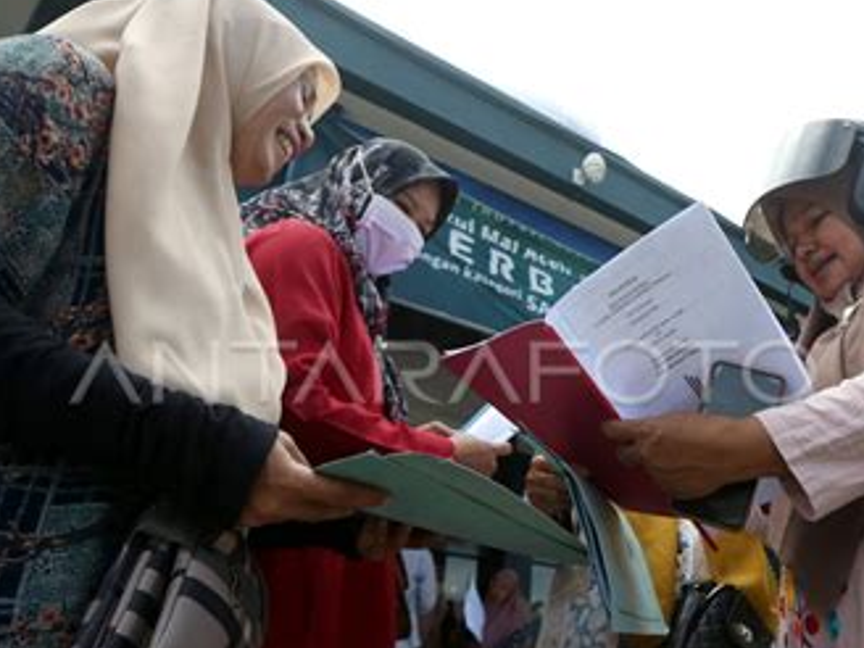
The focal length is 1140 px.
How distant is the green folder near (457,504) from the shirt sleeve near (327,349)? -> 42 cm
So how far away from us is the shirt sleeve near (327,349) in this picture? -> 150 cm
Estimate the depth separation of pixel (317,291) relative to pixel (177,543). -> 52 cm
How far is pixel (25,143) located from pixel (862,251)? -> 110 cm
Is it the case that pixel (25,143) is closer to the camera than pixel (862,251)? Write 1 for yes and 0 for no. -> 1
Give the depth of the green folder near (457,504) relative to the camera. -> 115 cm
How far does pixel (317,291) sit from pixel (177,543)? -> 59 cm
